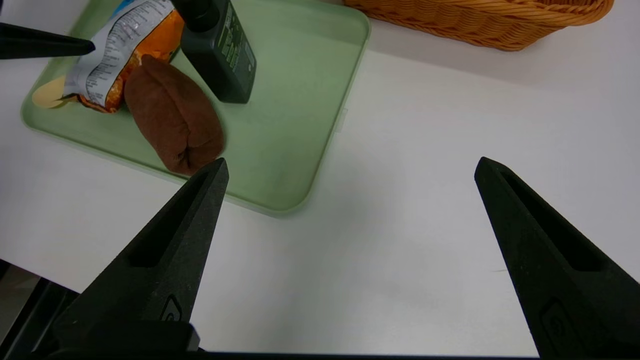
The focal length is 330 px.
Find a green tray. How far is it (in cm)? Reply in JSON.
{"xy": [307, 34], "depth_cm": 39.8}
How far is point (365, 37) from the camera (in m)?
0.39
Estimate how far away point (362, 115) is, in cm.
36.2
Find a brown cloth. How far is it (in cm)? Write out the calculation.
Location: (167, 101)
Opposite edges: (142, 134), (202, 91)
Apparent size = sqrt((202 - 142)^2 + (134 - 91)^2) = 74 px
Physical size ≈ 7.4 cm
Depth = focal length * physical size / apparent size = 330 * 7.4 / 74 = 33.0 cm
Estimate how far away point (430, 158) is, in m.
0.34
